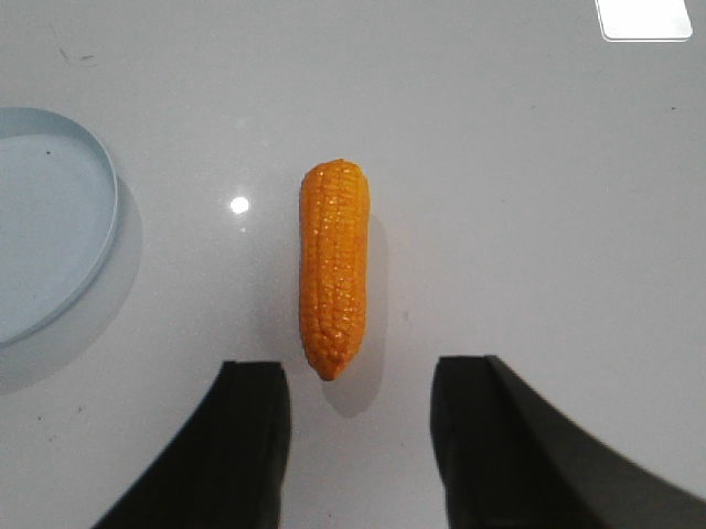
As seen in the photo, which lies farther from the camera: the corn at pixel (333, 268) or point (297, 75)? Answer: Point (297, 75)
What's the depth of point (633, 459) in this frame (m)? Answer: 0.30 metres
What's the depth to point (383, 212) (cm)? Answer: 37 centimetres
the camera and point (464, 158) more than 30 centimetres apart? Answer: Yes
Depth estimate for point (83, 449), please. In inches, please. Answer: 12 inches
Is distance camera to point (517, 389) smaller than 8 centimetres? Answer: No
